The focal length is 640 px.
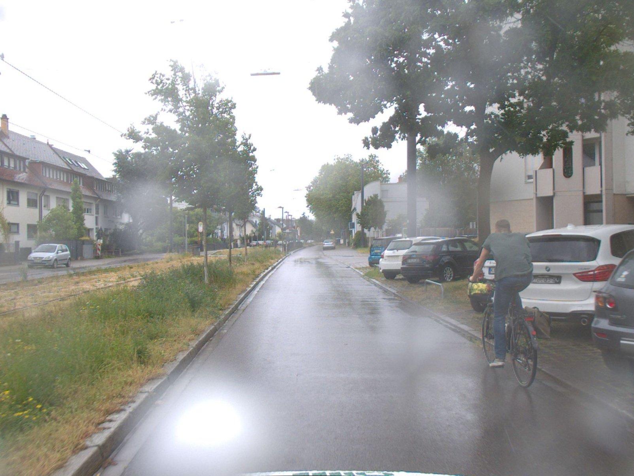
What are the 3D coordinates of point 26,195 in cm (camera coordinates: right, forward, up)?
(-2564, 5614, 357)

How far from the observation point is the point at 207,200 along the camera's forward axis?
56.7 ft

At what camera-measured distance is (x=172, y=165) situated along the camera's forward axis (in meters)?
16.5

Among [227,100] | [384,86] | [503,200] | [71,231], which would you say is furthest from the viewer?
[71,231]

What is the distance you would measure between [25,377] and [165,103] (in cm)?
1258

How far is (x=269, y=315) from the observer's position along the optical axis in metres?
13.0

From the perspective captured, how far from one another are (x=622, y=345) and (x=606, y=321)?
0.40 metres

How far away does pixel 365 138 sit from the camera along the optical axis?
2105 cm

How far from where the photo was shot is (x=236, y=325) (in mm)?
11433

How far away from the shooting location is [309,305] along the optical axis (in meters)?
15.3

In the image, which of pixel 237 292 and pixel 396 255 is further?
pixel 396 255

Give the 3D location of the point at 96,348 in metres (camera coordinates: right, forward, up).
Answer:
(-2.29, 6.60, -1.09)

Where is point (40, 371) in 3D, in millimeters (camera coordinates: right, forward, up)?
(-2305, 5312, -1061)

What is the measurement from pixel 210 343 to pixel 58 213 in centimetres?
4690

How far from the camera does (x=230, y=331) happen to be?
34.9ft

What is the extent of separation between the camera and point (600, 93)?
1641 centimetres

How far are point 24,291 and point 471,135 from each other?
1492cm

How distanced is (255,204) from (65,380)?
24784 millimetres

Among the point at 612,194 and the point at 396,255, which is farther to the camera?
the point at 612,194

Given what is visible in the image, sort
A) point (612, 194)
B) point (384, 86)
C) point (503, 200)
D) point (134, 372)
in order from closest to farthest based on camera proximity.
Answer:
point (134, 372) → point (384, 86) → point (612, 194) → point (503, 200)

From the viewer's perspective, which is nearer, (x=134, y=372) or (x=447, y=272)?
(x=134, y=372)

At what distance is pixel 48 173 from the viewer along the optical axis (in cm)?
6254

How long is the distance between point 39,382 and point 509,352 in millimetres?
4601
